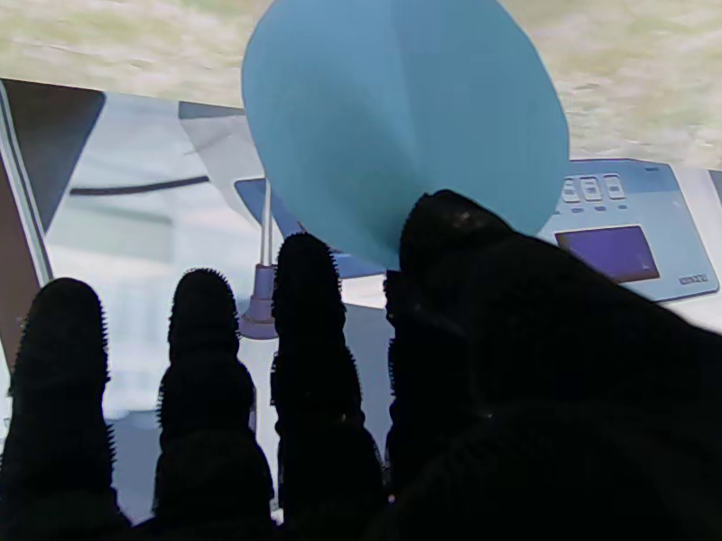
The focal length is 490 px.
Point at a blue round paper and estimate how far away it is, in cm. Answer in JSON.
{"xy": [402, 106], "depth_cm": 10.7}
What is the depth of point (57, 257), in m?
0.375
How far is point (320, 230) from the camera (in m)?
0.121
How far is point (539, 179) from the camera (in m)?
0.114
